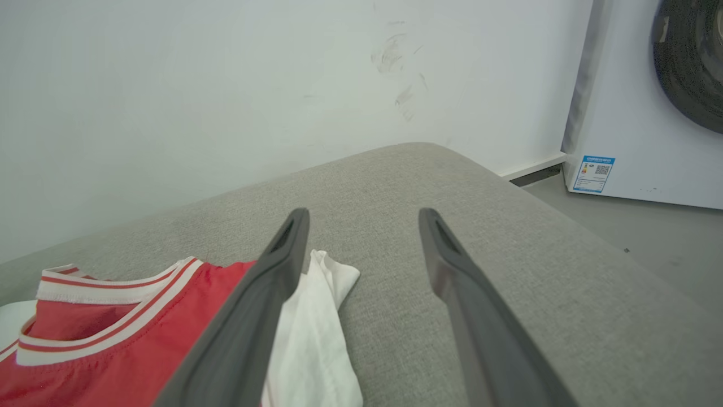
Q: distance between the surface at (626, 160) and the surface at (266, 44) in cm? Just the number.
97.2
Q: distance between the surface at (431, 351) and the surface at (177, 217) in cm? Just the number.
36.3
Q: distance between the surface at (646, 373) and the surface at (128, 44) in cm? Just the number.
71.3
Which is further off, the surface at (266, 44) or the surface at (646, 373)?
surface at (266, 44)
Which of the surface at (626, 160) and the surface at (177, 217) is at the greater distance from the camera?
surface at (626, 160)
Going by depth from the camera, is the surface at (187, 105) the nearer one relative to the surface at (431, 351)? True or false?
False.
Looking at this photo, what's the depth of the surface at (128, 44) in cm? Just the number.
43.7
